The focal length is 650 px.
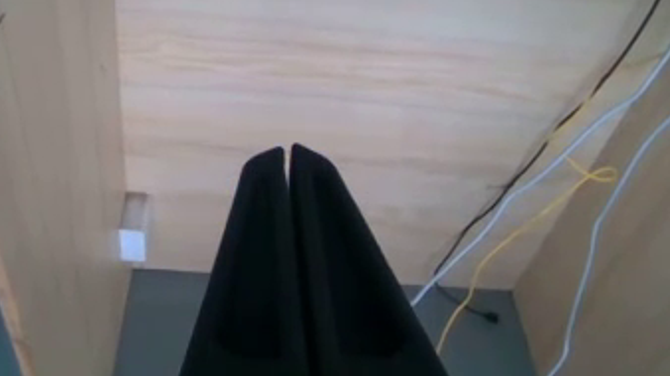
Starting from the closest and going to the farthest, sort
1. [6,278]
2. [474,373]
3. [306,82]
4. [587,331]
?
[6,278] < [306,82] < [587,331] < [474,373]

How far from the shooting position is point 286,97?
966mm

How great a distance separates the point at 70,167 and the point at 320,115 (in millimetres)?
436

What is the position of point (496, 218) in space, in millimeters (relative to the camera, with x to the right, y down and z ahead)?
(270, 54, 1189)

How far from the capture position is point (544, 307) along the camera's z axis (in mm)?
1200

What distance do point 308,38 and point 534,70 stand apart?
321 millimetres

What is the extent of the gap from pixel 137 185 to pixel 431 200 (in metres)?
0.487

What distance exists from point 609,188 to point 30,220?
2.786 ft

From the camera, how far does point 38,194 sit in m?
0.525

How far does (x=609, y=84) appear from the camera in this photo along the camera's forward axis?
0.993 metres

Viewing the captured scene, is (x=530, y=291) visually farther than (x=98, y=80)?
Yes

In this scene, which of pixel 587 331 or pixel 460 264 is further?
pixel 460 264

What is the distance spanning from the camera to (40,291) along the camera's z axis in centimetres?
55.8

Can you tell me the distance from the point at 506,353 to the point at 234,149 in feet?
2.011

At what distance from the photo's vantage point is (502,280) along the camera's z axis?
130.7cm

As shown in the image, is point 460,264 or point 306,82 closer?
point 306,82

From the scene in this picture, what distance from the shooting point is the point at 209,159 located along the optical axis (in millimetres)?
1037

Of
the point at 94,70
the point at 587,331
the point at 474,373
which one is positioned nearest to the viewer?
the point at 94,70

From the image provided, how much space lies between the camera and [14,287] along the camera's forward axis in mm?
480

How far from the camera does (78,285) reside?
723 millimetres

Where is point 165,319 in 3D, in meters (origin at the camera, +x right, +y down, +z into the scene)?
(-0.297, 0.234, 1.150)

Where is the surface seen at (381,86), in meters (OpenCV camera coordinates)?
(0.064, -0.143, 0.970)

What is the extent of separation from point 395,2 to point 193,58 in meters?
0.275
